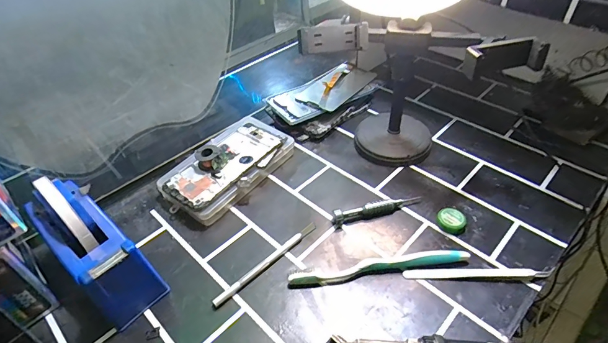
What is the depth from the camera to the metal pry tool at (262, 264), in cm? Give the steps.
Edge pixels: (213, 306), (314, 224)
Physical size parallel to the image plane ≈ 14.1 cm
Apparent size = √((314 − 213)² + (306 − 224)²) = 130 px
Focal length ≈ 370 px
Distance = focal length × physical size / apparent size = 370 × 14.1 / 130 = 40.1 cm
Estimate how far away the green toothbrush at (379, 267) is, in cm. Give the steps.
Edge pixels: (288, 281), (467, 251)
Physical size parallel to the image plane ≈ 18.7 cm
Apparent size = √((467 − 288)² + (281 − 251)²) = 181 px
Distance = focal length × physical size / apparent size = 370 × 18.7 / 181 = 38.2 cm
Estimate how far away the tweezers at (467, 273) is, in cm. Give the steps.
Edge pixels: (401, 274), (551, 274)
Physical size parallel to the image plane ≈ 15.2 cm
Apparent size = 551 − 401 = 150 px
Distance = focal length × physical size / apparent size = 370 × 15.2 / 150 = 37.5 cm
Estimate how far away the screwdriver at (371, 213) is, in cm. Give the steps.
Edge pixels: (332, 219), (421, 201)
Physical size parallel to the image plane ≈ 10.8 cm
Apparent size = √((421 − 332)² + (219 − 201)²) = 91 px
Distance = focal length × physical size / apparent size = 370 × 10.8 / 91 = 43.9 cm
